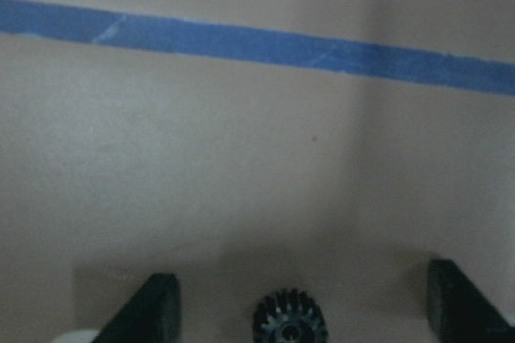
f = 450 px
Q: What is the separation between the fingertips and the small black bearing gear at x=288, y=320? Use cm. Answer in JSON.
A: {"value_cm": 2.8}
